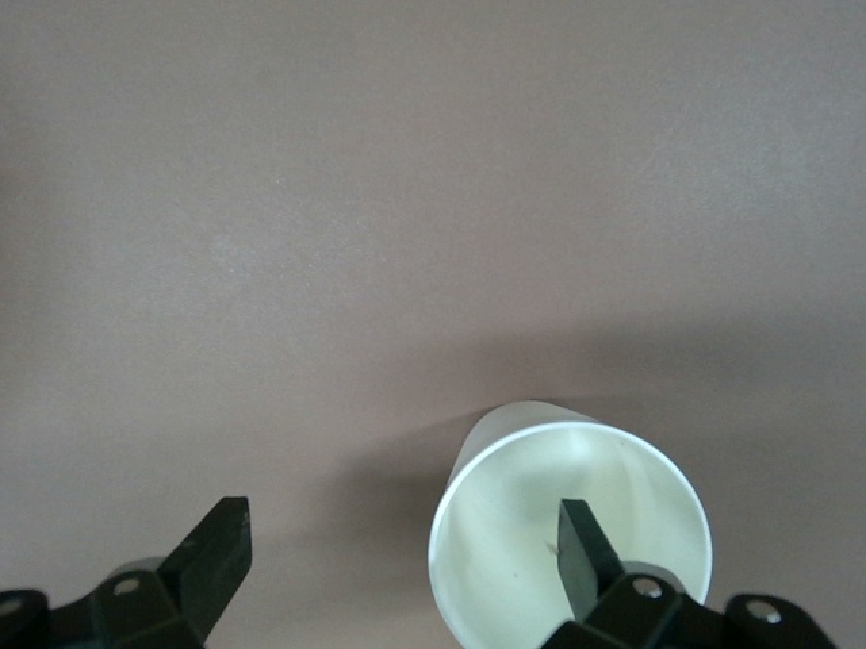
how do i move the hand so it points straight at the white cup at pixel column 533, row 453, left/right and up/down
In m, please.
=> right: 0.051, up: 0.005
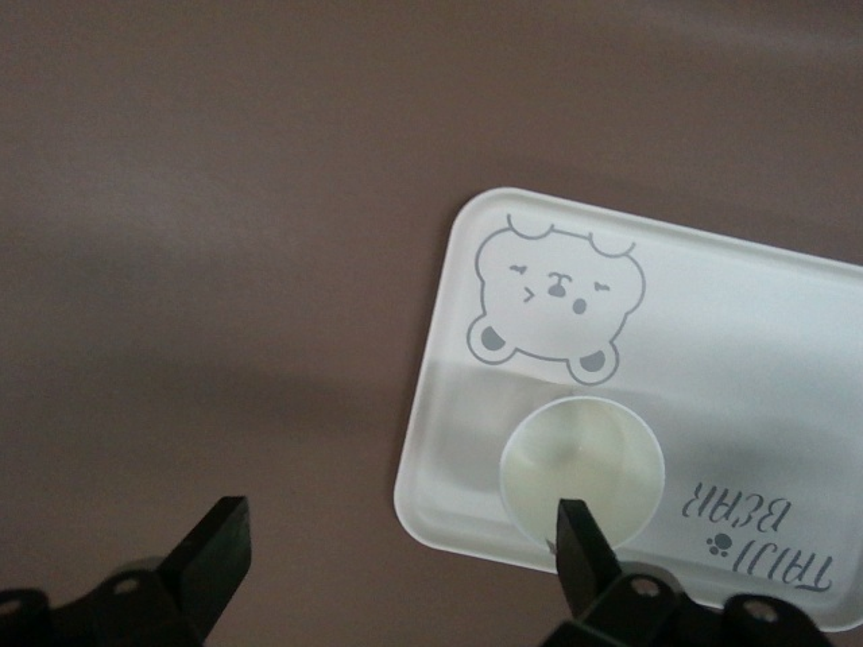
how do i move the hand so it points straight at the tray at pixel column 726, row 340, left/right and up/down
In m, please.
=> right: 0.187, up: 0.042
